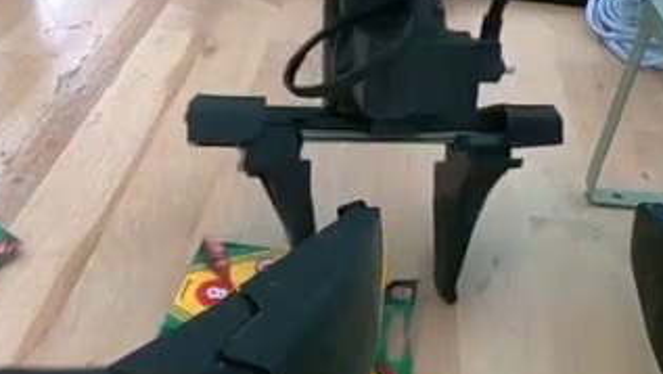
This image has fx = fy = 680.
Input: does the camera sit more than 1000 mm from the spot at (113, 105)
Reply YES or NO.
Output: NO
Input: does the camera sit more than 100 mm from the spot at (245, 143)
Reply YES or NO.
Output: YES
Input: does the camera sit more than 500 mm from the spot at (454, 49)
Reply YES or NO.
Output: NO
Input: does the camera sit more than 200 mm from the spot at (145, 153)
Reply YES or NO.
Output: YES
Input: does the camera sit more than 1000 mm from the spot at (595, 36)
Reply YES or NO.
Output: NO
Input: does the camera sit more than 770 mm from the spot at (352, 172)
Reply YES or NO.
Output: NO
Input: Estimate the camera's range to the spot at (540, 235). (Unit: mm) A rough figure will do. Reply in plain English.
Output: It's roughly 386 mm from the lens.
Input: How far from the spot at (113, 105) is the spot at (540, 235)? (Unit: mm) A rough figure will do. Reply in plain English.
Output: Best guess: 288 mm.
